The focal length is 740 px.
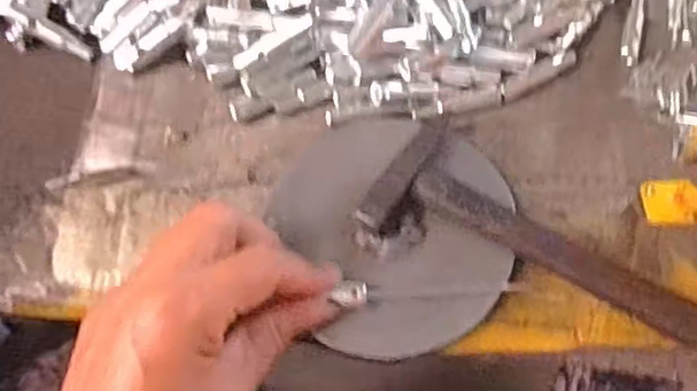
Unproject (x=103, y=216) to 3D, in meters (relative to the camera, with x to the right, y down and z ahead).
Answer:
(-0.123, 0.010, 0.400)

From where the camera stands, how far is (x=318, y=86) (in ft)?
1.380

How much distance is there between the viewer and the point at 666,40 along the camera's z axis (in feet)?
1.377

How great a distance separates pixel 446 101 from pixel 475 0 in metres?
0.063

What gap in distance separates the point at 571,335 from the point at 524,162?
0.097 meters

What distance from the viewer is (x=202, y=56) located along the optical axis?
1.428 feet

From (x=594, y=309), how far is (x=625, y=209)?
2.34 inches

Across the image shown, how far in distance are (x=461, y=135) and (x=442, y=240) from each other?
64 millimetres

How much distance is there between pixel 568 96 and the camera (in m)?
0.406

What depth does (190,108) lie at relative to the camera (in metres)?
0.427

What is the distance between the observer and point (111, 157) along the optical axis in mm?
417

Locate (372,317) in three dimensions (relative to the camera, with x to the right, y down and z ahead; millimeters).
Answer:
(13, 58, 355)

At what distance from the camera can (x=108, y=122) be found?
1.410 ft

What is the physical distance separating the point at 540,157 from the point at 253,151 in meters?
0.157

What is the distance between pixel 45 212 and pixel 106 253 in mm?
43

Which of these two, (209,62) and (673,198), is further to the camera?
(209,62)

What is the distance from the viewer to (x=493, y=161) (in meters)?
0.393

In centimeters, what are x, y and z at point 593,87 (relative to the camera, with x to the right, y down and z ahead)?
(14.2, -6.2, 40.8)

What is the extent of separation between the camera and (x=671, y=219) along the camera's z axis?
373 millimetres

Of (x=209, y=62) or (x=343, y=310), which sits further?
(x=209, y=62)
